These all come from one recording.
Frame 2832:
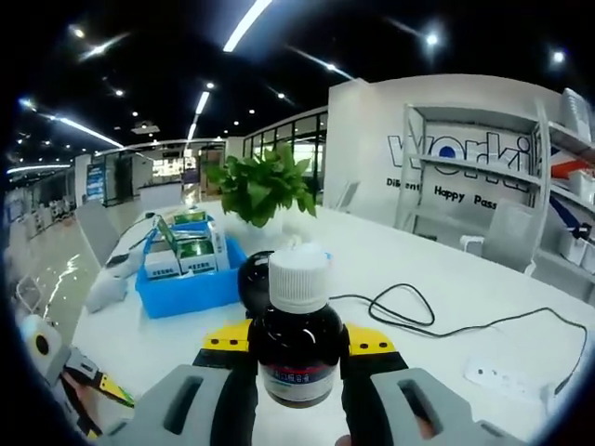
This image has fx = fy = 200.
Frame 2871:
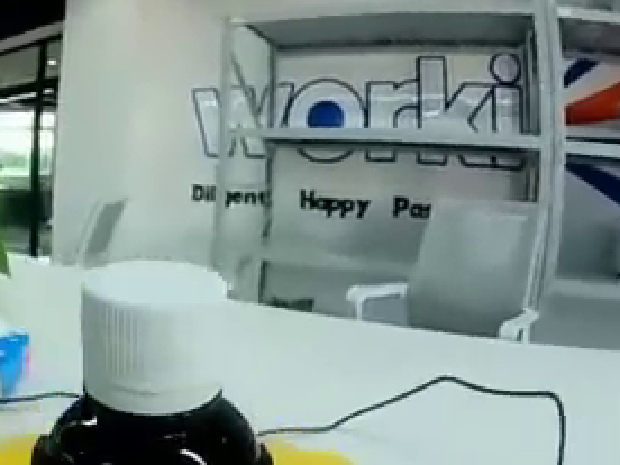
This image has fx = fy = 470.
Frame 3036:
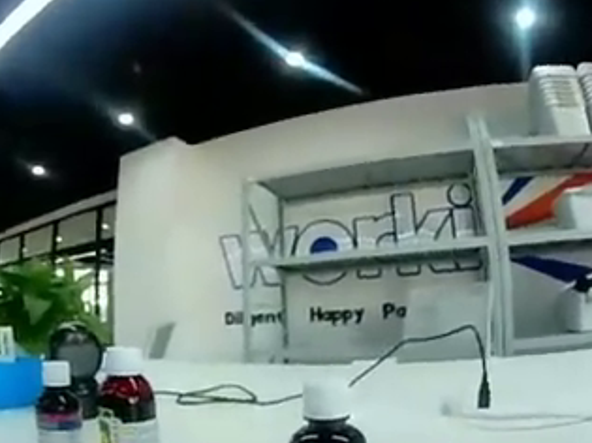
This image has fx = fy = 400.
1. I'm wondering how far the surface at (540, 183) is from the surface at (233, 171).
approximately 2.42 meters
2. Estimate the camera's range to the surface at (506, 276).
approximately 1.82 meters
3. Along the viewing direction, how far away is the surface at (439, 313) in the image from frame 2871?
approximately 1.63 meters
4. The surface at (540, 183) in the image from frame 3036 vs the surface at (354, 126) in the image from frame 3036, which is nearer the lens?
the surface at (540, 183) in the image from frame 3036
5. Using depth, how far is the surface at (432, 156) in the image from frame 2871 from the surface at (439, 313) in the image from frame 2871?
approximately 1.08 meters
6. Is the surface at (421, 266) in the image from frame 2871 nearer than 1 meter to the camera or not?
nope
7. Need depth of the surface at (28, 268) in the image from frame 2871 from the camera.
approximately 1.14 meters
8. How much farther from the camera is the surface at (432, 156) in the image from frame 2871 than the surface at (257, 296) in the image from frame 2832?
2.23 meters
